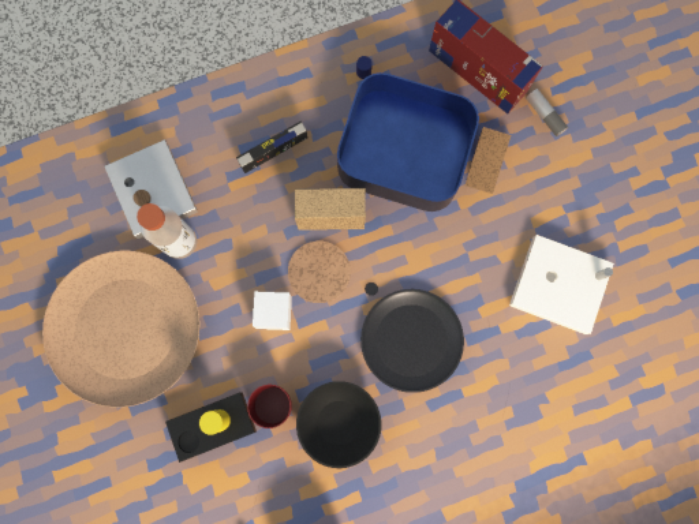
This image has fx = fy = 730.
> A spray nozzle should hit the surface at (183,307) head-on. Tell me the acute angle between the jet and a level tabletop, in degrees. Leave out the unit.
68
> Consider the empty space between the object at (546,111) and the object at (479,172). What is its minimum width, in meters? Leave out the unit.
0.053
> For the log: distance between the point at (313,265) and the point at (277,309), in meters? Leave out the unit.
0.088
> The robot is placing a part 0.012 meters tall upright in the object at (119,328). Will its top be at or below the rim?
Yes.
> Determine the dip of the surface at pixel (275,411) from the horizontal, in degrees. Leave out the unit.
0
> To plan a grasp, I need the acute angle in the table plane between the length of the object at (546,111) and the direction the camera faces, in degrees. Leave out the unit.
37
